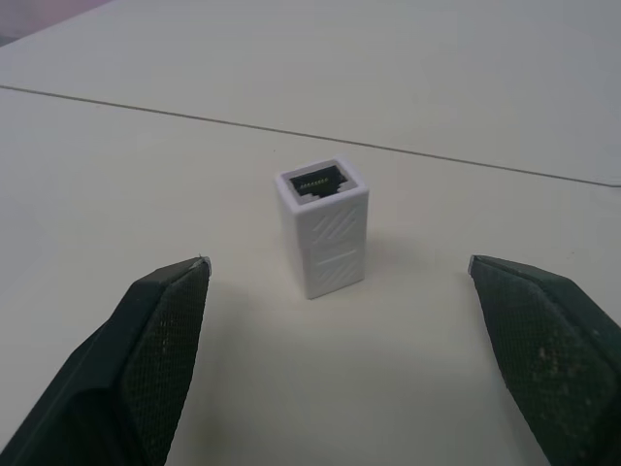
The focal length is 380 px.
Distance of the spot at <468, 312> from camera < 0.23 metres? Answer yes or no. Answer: yes
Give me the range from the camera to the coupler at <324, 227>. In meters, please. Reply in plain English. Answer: I'd say 0.096 metres.
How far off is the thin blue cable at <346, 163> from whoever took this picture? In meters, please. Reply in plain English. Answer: I don't see the thin blue cable anywhere in the frame.
